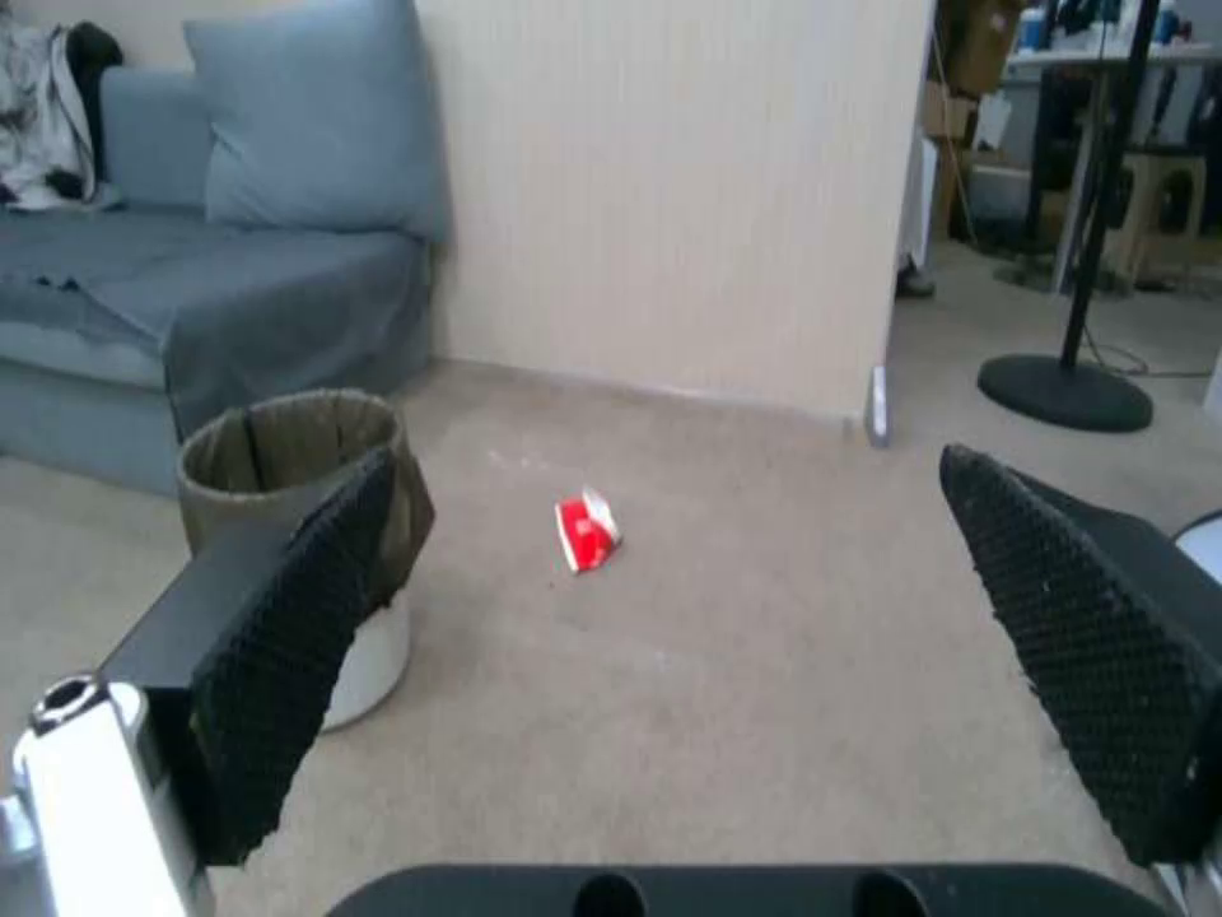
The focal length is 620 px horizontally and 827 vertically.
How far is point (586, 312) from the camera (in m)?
1.717
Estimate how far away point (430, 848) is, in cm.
63.9
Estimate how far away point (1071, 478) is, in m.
1.358
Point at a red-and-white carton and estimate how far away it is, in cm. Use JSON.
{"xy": [586, 531], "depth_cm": 110.0}
